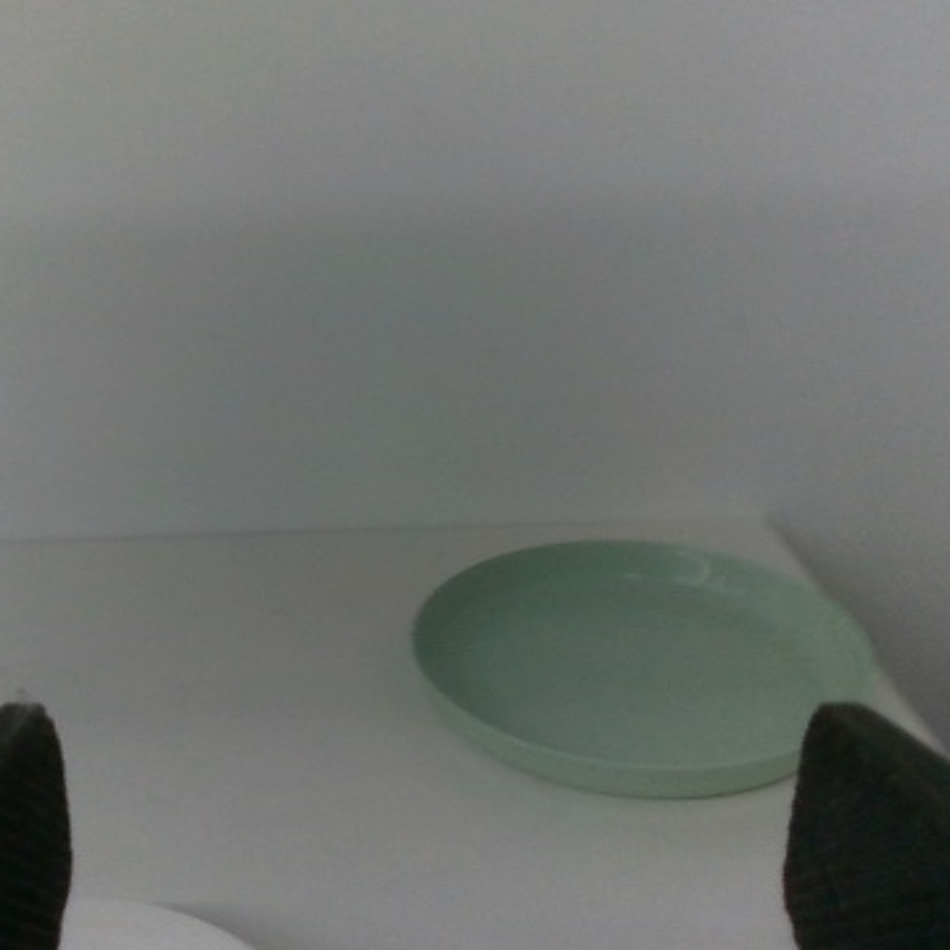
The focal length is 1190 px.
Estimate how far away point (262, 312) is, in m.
0.62
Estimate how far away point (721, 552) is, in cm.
62.9
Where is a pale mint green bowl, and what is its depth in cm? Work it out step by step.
Position in the image: (634, 661)
Opposite edges: (420, 668), (872, 668)
Size in the image = 872 − 420 = 452 px
Actual size ≈ 19.0 cm
Depth = focal length × actual size / size in the image = 1190 × 19.0 / 452 = 50.0 cm
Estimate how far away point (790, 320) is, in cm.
63.0
